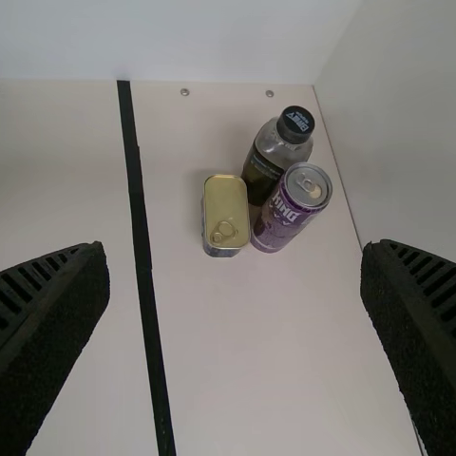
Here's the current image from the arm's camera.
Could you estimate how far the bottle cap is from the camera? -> 0.400 m
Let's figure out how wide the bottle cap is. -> 0.038 m
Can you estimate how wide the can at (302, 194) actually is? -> 0.050 m
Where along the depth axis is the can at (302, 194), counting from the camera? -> 0.388 m
